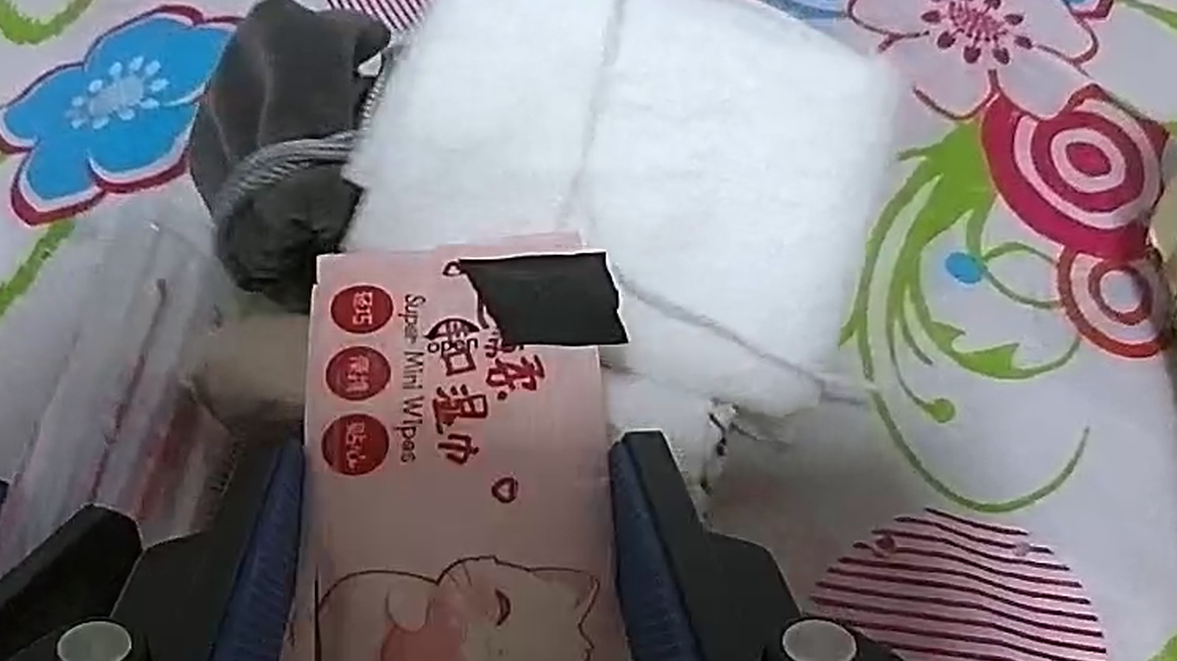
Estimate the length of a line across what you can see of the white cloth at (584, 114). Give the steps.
Actual size ≈ 8.3 cm
Opposite edges: (407, 37), (865, 238)
Size in the image = sqrt((865 - 407)^2 + (238 - 37)^2) = 500 px
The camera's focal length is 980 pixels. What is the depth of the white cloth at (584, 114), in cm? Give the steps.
Depth = focal length * actual size / size in the image = 980 * 8.3 / 500 = 16.3 cm
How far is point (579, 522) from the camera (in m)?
0.112
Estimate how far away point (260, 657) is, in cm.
8.8
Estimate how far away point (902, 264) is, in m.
0.182
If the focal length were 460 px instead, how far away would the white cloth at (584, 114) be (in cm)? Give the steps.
Depth = focal length * actual size / size in the image = 460 * 8.3 / 500 = 7.6 cm
